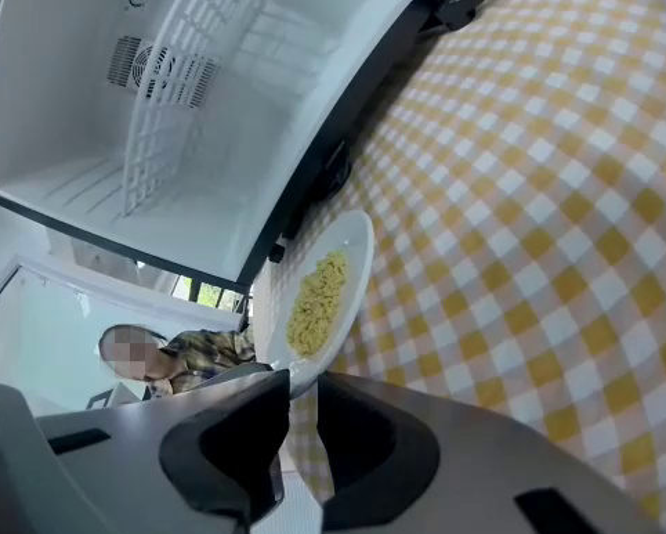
What distance separates the surface at (163, 305) from the surface at (422, 302) in m? Answer in JSON. -> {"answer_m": 1.591}
Order the surface at (162, 190) and the surface at (156, 325) by distance to the camera: which is closest? Answer in JSON. -> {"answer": "surface at (162, 190)"}
Depth of the surface at (116, 307) from the viewer in m? Answer in JSON. -> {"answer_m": 0.925}
What's the straight distance from the surface at (347, 133) over to the surface at (156, 325) in m? Answer in JSON. -> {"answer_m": 1.569}
Depth estimate for the surface at (422, 302), please. I need it in m. Answer in JSON. -> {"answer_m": 0.101}
distance from camera to the surface at (347, 133) in m? Answer in JSON. -> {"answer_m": 0.173}
How far is the surface at (373, 277) from where the picture was taken in m? Answer in JSON. -> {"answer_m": 0.136}
